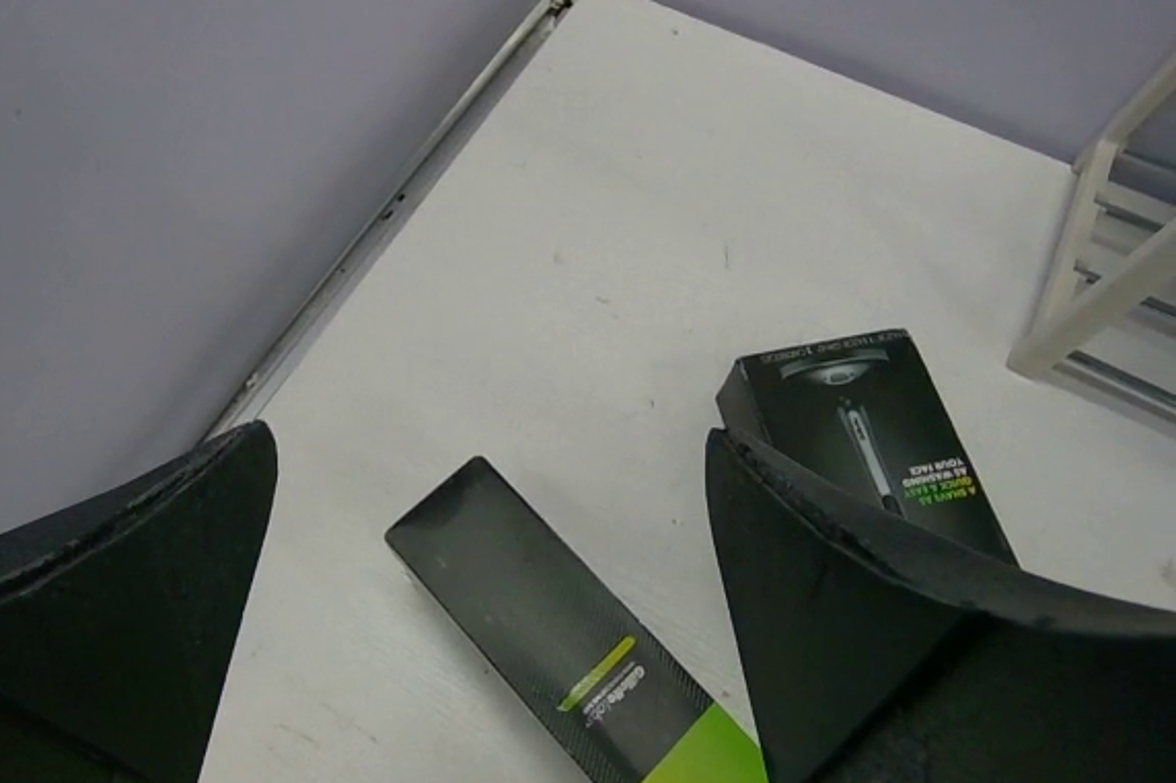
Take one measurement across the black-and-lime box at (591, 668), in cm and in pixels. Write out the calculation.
Real span ≈ 5.2 cm
Opposite edges: (540, 718), (639, 623)
Span in the image = √((639 - 540)² + (718 - 623)²) = 137 px
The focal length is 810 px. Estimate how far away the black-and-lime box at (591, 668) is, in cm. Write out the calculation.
Depth = focal length · real span / span in the image = 810 · 5.2 / 137 = 30.7 cm
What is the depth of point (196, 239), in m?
0.423
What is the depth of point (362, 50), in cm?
47.8
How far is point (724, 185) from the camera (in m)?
0.540
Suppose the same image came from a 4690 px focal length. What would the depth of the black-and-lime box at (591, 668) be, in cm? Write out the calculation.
Depth = focal length · real span / span in the image = 4690 · 5.2 / 137 = 178.0 cm
